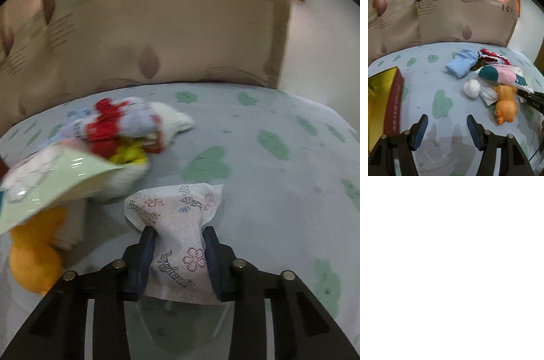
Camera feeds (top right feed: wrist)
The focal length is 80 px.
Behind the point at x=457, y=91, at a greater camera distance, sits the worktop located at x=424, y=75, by 35 mm.
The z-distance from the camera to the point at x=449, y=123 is 150 mm.
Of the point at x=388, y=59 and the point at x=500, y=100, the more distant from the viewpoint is the point at x=388, y=59.
